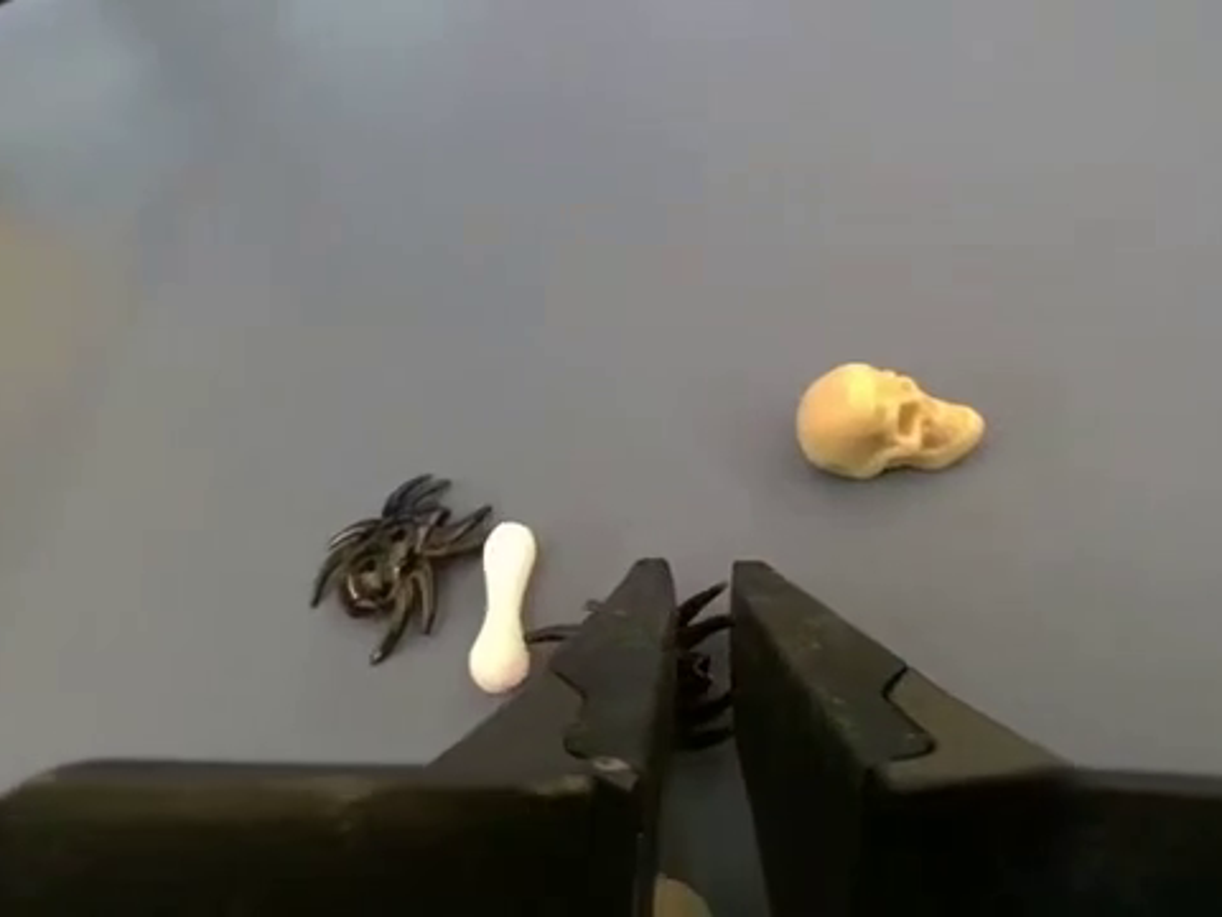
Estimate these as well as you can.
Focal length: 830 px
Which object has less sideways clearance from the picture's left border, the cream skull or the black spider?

the black spider

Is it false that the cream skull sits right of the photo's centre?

no

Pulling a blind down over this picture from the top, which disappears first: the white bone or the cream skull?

the cream skull

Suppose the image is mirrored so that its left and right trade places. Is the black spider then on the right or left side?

right

